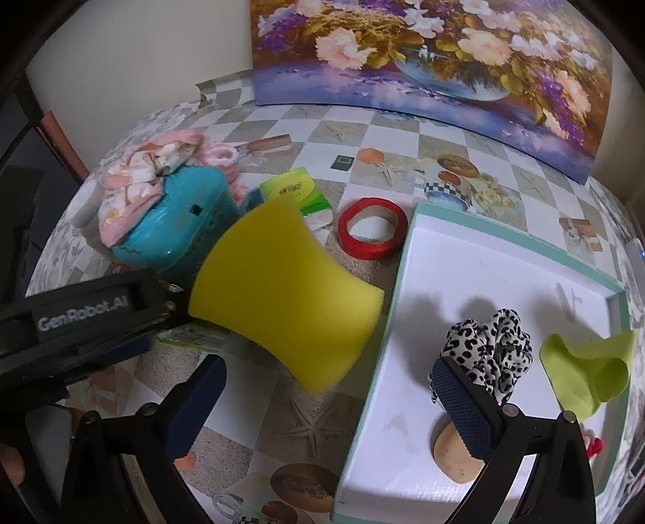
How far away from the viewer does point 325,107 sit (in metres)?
0.309

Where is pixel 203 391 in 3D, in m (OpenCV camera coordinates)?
(-0.047, 0.041, 0.080)

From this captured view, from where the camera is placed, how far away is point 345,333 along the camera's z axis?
0.129 m

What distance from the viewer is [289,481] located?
0.130m

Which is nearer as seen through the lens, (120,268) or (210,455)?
(210,455)

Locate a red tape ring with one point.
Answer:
(372, 233)

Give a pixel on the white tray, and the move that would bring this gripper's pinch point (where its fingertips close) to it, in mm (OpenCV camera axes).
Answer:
(503,265), offset (155, -52, 48)

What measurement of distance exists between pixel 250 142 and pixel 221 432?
33.1cm

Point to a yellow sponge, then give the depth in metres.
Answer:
(281, 290), 0.112 metres

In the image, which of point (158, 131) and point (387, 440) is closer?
point (387, 440)

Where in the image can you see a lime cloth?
(584, 362)

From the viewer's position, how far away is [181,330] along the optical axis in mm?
123

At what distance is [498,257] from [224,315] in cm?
21.6

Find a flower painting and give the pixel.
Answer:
(443, 53)

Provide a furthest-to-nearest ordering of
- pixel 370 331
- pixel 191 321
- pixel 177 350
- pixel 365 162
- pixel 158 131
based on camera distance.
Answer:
pixel 158 131 > pixel 365 162 > pixel 177 350 > pixel 370 331 > pixel 191 321

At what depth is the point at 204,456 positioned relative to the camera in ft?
0.453

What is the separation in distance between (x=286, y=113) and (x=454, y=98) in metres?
0.251

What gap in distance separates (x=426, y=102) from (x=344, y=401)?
0.378 meters

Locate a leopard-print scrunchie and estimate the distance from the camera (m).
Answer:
[491,346], 0.131 m

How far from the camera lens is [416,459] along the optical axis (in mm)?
128

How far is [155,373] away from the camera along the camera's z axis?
6.57 inches

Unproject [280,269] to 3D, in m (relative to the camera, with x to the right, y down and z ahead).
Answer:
(-0.021, -0.006, 0.112)

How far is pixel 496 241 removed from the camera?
17.5 cm
